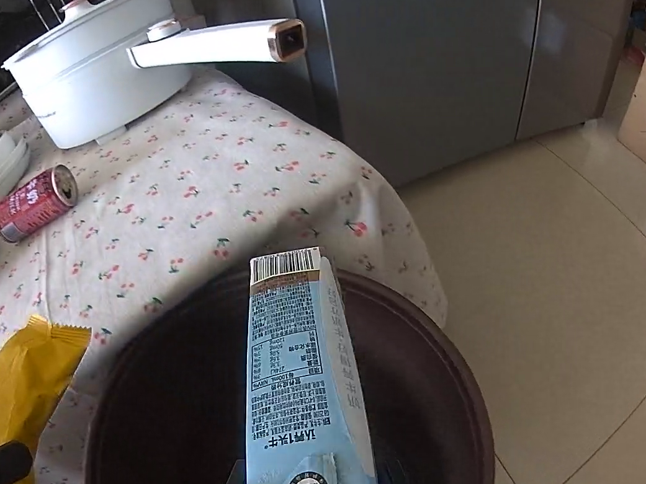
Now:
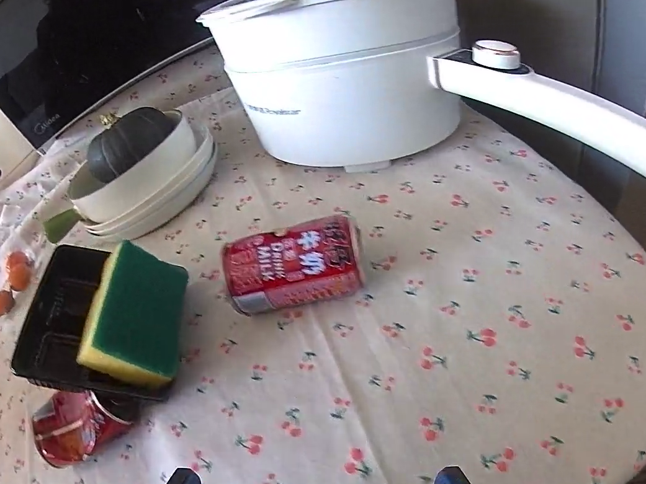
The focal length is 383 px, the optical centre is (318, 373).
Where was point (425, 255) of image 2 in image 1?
[113, 177]
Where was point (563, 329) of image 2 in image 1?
[182, 186]
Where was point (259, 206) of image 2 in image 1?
hidden
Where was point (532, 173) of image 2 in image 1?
[218, 102]
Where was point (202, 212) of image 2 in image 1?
hidden
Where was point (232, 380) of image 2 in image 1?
[0, 282]
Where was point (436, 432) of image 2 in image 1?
[78, 268]
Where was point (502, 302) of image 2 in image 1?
[148, 185]
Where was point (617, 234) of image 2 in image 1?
[268, 116]
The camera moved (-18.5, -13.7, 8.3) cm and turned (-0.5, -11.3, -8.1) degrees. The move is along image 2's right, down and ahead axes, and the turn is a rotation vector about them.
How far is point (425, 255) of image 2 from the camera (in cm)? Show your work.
Same point in image 1: (113, 177)
Lens distortion: too large to triangulate
Depth ≈ 25.0 cm
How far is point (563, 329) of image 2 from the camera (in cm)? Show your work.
Same point in image 1: (182, 186)
Lens distortion: too large to triangulate
Depth ≈ 20.1 cm
